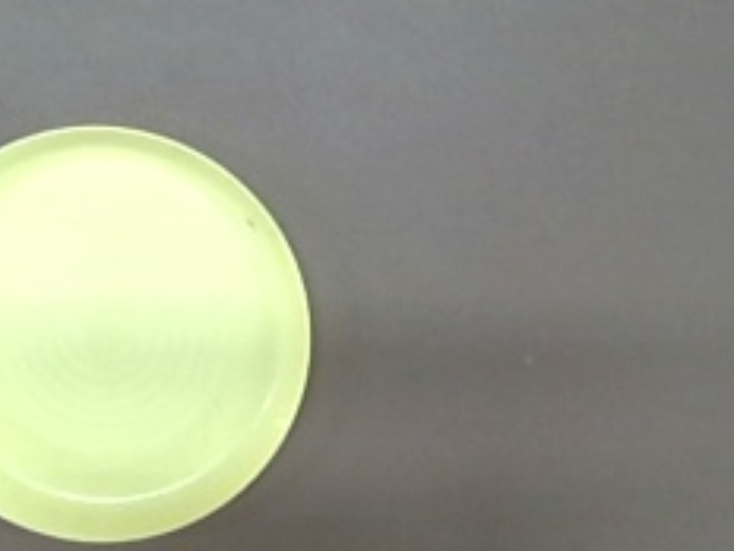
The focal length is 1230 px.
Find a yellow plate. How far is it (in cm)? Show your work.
Location: (102, 302)
Endpoints: (98, 128), (98, 539)
Apparent span = 539 - 128 = 411 px
Actual span ≈ 18.5 cm
Depth = focal length × actual span / apparent span = 1230 × 18.5 / 411 = 55.4 cm
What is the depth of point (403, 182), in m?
0.54
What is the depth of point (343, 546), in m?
0.57
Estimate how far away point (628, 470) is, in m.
0.56
